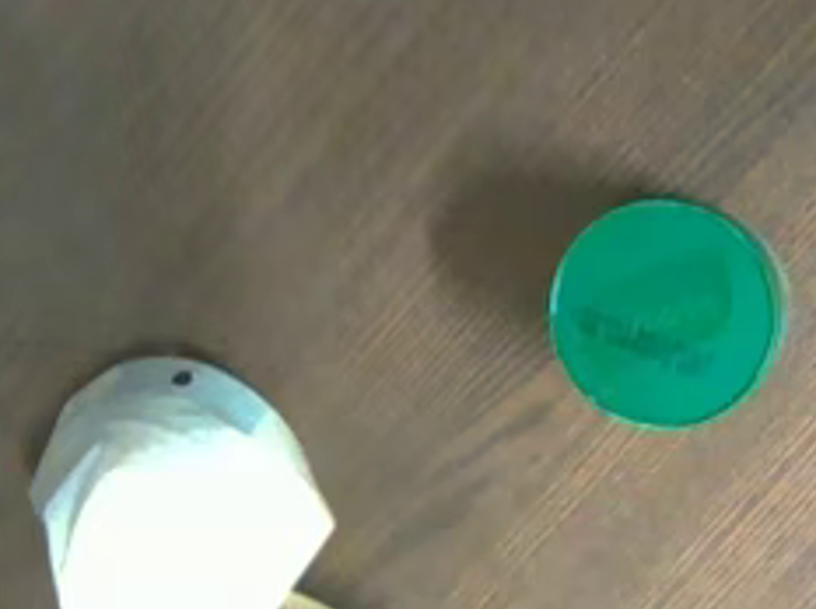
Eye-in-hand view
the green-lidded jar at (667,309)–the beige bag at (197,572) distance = 19.2 centimetres
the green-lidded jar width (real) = 6.8 centimetres
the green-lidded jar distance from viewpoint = 32.8 centimetres
